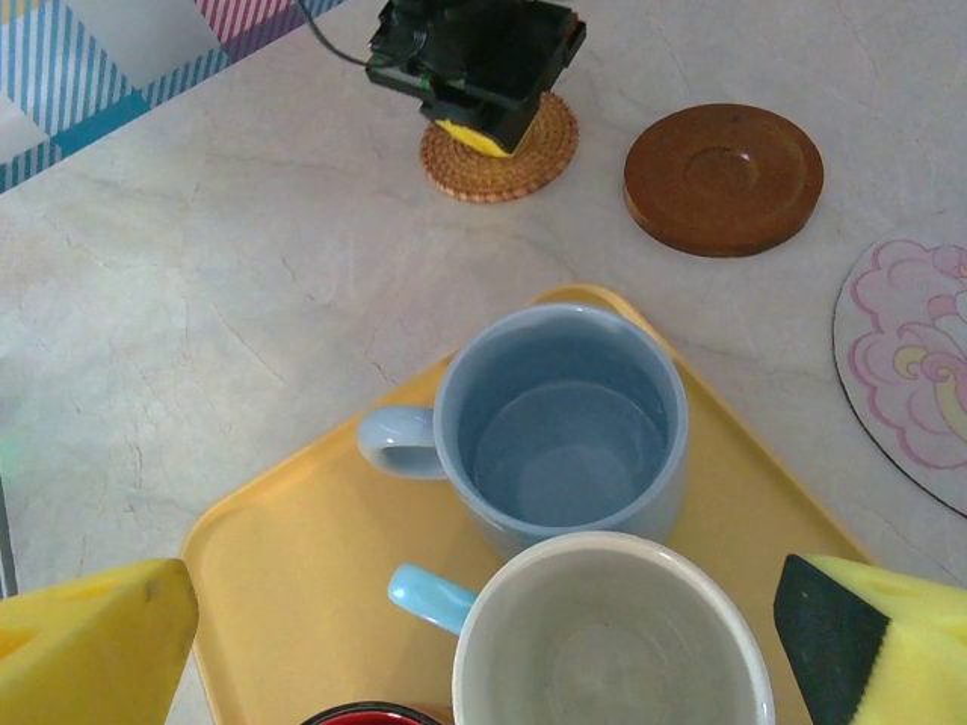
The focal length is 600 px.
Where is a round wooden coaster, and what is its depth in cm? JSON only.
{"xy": [724, 177], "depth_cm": 34.4}
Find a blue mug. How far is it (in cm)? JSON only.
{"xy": [562, 422], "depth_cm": 29.4}
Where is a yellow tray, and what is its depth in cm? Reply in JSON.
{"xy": [301, 559], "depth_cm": 29.3}
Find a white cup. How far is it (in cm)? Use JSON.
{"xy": [612, 657], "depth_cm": 24.2}
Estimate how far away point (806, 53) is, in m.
0.385
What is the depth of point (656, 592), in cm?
19.1
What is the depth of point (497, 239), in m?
0.364
